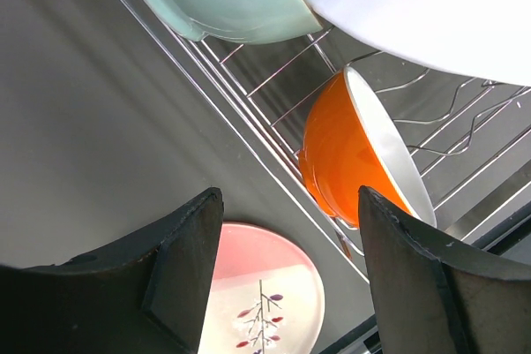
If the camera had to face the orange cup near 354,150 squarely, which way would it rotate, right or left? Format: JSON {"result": "right"}
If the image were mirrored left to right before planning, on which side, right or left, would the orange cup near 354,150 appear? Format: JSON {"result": "left"}
